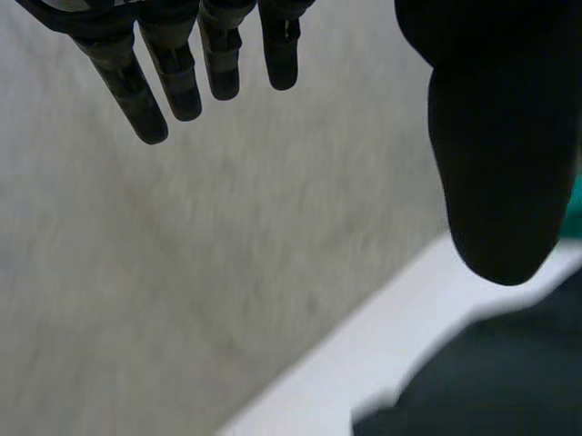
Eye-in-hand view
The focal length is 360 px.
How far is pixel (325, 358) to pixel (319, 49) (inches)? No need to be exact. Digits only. 28
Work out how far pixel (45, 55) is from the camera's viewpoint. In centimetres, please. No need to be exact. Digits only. 58
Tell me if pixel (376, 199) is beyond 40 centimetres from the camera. yes
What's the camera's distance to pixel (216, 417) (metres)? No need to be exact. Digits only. 0.58
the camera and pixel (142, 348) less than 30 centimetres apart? no
